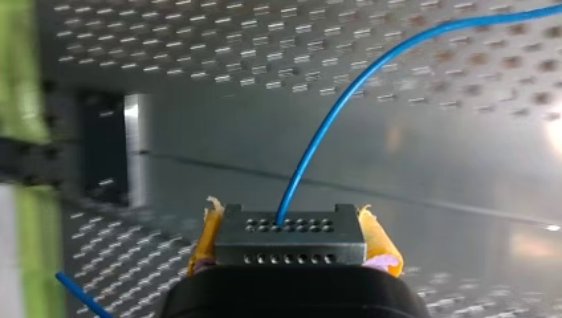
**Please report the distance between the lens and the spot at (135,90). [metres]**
0.321

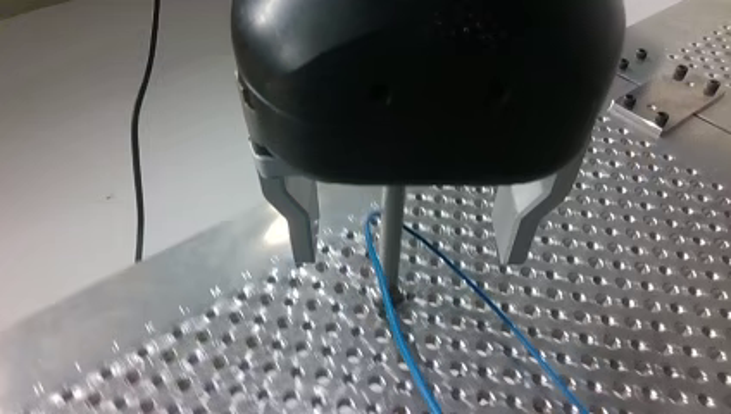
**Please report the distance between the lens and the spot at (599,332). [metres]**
0.300

